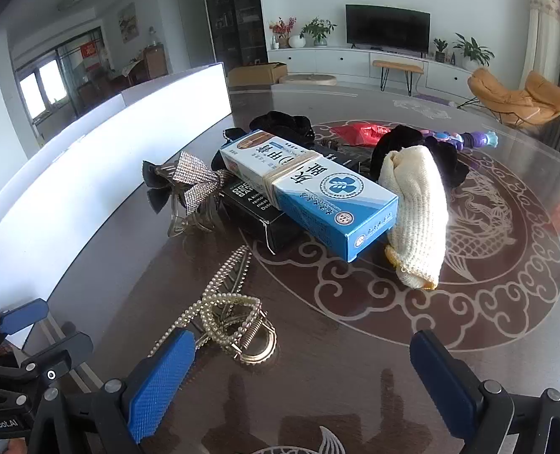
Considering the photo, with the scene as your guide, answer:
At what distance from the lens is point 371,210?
0.124m

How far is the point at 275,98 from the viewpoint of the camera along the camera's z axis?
1.554 feet

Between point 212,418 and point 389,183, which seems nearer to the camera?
point 212,418

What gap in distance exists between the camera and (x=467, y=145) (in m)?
0.254

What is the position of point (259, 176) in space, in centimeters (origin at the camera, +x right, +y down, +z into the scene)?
(-1.3, -3.2, 16.1)

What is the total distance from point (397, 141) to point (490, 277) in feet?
0.436

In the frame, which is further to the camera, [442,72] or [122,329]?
[442,72]

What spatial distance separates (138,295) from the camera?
0.175 metres

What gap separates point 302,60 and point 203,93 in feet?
9.104

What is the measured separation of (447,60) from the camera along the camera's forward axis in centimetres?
181.5

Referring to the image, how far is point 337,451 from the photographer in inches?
3.43

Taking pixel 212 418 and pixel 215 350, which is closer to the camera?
pixel 212 418

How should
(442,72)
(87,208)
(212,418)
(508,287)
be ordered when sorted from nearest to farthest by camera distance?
(212,418) < (508,287) < (87,208) < (442,72)

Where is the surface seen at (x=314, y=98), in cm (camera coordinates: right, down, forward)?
(6.2, -25.1, 44.9)

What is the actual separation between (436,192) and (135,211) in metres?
0.285

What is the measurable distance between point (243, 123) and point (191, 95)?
97mm

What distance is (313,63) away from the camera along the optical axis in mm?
2479

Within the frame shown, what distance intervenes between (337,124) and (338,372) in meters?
0.318

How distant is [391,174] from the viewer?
0.154 meters

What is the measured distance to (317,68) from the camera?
2.508 meters

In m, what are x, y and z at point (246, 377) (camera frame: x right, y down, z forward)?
(-0.020, 0.082, 0.124)

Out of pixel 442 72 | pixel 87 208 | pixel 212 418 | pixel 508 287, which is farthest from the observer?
pixel 442 72

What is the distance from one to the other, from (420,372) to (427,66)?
281.6 cm
